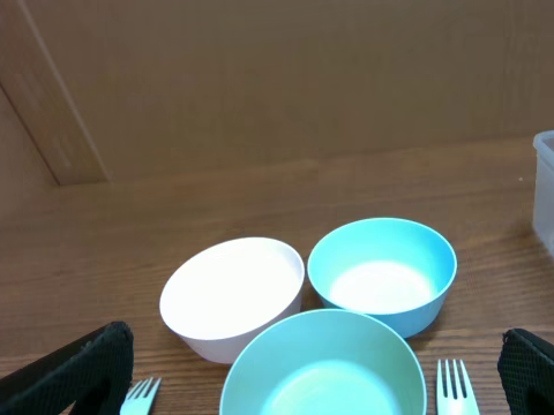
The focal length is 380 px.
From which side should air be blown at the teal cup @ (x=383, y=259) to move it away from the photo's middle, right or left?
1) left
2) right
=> 1
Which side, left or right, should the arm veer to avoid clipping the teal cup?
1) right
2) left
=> 2
